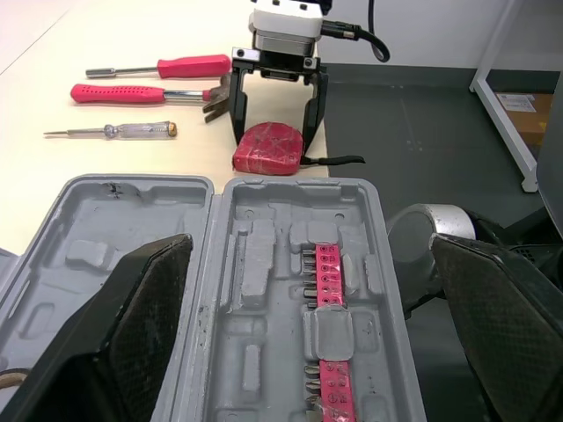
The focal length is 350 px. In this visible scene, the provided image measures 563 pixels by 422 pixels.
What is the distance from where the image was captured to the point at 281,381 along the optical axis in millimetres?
188

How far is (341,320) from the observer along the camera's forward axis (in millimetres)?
198

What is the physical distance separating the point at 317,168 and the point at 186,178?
112 mm

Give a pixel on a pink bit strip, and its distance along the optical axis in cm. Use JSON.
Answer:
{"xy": [323, 291], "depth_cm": 21.0}

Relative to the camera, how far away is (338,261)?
0.22m

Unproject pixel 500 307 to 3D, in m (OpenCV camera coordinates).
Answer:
(0.045, 0.020, 0.070)

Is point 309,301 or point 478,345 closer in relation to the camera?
point 478,345

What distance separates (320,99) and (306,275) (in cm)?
15.2

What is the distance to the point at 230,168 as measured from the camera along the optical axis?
1.011ft

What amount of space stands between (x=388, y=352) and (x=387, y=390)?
1.9cm

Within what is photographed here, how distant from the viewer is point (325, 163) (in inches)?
11.94

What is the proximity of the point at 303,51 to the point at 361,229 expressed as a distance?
13.9 cm

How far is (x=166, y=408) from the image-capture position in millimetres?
178

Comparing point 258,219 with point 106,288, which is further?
point 258,219

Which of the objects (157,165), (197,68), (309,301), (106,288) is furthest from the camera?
(197,68)

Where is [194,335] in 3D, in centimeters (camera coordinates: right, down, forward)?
(-5.1, 7.1, 19.7)

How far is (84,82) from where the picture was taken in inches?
15.41

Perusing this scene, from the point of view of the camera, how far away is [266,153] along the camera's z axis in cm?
28.4
